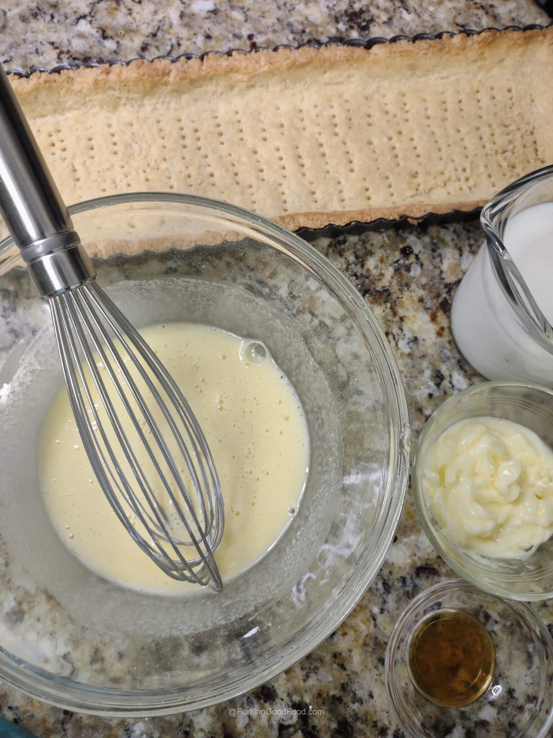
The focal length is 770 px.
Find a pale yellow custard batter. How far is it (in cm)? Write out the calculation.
Location: (235, 443)
Opposite edges: (63, 540), (295, 392)
Size in pixels = √((295 − 63)² + (540 − 392)²) = 275 px
Actual size ≈ 14.9 cm
Distance = focal length × actual size / size in pixels = 770 × 14.9 / 275 = 41.7 cm
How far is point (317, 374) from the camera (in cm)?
41.2
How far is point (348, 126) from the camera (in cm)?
44.8
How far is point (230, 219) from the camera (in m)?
0.398
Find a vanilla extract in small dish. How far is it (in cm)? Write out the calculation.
Location: (450, 657)
Opposite edges: (441, 609), (460, 706)
Size in pixels = √((460 − 441)² + (706 − 609)²) = 99 px
Actual size ≈ 5.4 cm
Distance = focal length × actual size / size in pixels = 770 × 5.4 / 99 = 42.0 cm
